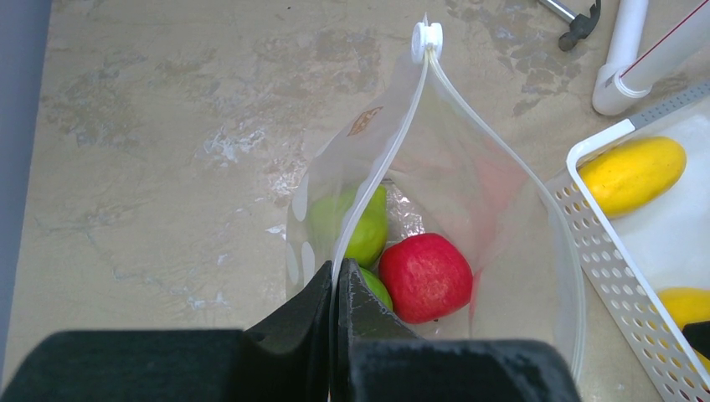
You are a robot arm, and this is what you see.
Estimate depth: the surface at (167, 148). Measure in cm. Roughly 38.9 centimeters from the viewpoint.
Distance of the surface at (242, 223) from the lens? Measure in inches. I'd say 14.4 inches.
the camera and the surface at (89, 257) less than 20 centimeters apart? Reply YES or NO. NO.
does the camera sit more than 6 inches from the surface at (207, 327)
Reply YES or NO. YES.
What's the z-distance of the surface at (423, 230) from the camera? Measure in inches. It's about 13.9 inches away.
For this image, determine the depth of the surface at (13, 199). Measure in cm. 38.6 centimeters, roughly.
